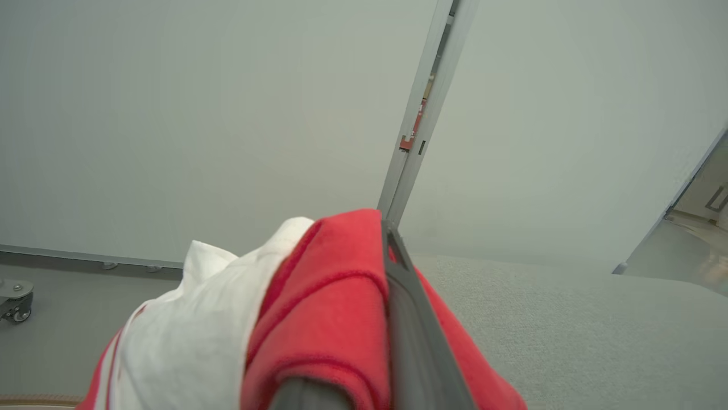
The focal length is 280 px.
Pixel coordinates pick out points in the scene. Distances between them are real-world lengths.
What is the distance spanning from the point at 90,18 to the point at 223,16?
22.7 centimetres

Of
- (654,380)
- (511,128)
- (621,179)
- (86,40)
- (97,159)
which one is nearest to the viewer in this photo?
(654,380)

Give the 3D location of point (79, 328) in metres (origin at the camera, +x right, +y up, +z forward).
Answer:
(-0.598, -0.263, 0.551)

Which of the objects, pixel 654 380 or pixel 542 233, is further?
pixel 542 233

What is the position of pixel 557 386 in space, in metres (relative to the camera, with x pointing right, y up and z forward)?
(0.211, -0.200, 0.293)

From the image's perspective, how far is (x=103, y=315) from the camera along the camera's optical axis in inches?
23.33

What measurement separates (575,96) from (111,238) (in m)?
1.191

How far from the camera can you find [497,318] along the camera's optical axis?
0.373 metres

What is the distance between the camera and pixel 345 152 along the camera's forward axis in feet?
2.153

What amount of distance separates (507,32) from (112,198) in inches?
37.14

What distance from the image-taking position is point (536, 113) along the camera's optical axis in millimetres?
688

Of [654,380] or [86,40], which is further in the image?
[86,40]

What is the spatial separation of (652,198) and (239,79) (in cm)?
129.0

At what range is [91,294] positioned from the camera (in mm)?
625

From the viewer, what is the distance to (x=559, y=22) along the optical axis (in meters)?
0.596

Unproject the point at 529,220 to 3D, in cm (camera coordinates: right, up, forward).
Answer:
(50.8, -5.2, 84.6)

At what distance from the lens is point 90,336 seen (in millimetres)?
543

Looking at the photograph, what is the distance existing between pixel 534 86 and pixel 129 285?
1109mm

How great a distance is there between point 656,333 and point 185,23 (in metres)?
0.964

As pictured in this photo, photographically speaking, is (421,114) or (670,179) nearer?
(421,114)

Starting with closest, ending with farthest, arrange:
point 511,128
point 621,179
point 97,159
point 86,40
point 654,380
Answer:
point 654,380 < point 86,40 < point 97,159 < point 511,128 < point 621,179

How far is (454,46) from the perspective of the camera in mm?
591

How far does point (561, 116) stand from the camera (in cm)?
70.3
